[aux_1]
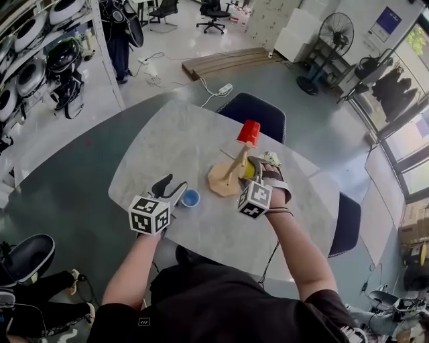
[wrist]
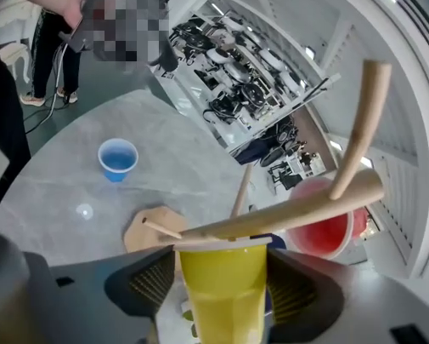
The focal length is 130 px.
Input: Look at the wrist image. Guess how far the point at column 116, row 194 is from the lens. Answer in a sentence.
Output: The point at column 116, row 194 lies at roughly 23.9 cm from the camera.
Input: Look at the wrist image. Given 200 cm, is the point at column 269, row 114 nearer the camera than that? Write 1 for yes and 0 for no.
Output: 1
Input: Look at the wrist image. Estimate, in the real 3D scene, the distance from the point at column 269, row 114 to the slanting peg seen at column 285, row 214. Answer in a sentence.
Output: The direct distance between the point at column 269, row 114 and the slanting peg seen at column 285, row 214 works out to 165.1 cm.
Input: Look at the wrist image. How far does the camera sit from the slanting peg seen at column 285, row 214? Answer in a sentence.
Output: The distance from the camera to the slanting peg seen at column 285, row 214 comes out to 7.5 cm.
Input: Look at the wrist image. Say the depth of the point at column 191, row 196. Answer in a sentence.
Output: The image puts the point at column 191, row 196 at a depth of 37.2 cm.
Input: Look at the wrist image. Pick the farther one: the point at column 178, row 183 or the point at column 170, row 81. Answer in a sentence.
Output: Of the point at column 178, row 183 and the point at column 170, row 81, the one sitting further away is the point at column 170, row 81.
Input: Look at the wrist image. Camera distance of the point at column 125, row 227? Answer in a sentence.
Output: From the lens, the point at column 125, row 227 is about 22.2 cm away.
